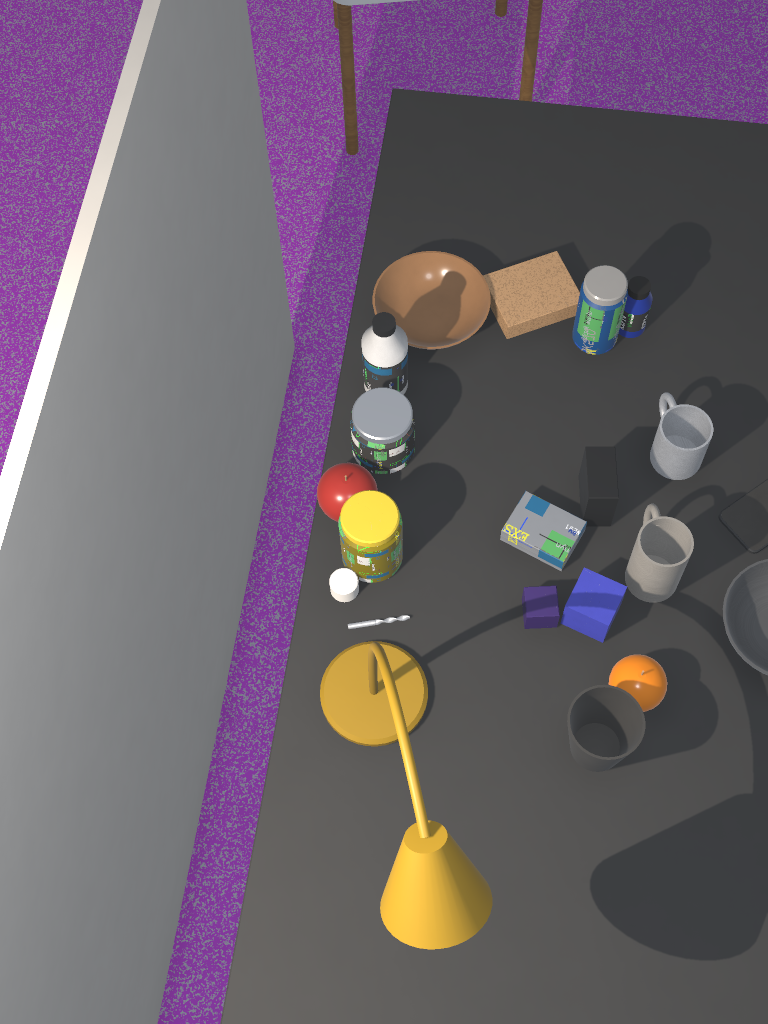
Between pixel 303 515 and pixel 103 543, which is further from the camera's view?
pixel 303 515

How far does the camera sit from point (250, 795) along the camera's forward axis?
2.416 meters

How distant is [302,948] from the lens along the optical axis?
5.061ft

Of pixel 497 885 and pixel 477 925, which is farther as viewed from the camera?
pixel 497 885

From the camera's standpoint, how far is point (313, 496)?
8.777 feet

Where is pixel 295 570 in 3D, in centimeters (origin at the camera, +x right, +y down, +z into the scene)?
(-16.8, 11.1, 260.6)

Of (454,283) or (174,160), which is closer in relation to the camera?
(174,160)

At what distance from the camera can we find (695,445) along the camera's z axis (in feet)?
5.946

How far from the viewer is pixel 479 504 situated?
5.856 ft

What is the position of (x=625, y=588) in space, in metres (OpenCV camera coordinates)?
(0.294, 0.093, 1.667)

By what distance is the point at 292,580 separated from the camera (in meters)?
2.597

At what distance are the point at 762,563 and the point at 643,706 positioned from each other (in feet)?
0.798

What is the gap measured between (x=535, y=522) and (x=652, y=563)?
0.582 ft

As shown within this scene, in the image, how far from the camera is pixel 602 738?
5.378 feet

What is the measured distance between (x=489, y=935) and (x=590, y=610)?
39.7cm

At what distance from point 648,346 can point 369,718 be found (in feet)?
2.159

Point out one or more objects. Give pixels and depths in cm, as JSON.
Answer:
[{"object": "box", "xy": [543, 530], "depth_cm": 173.5}]

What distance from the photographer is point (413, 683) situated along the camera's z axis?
166.0 cm
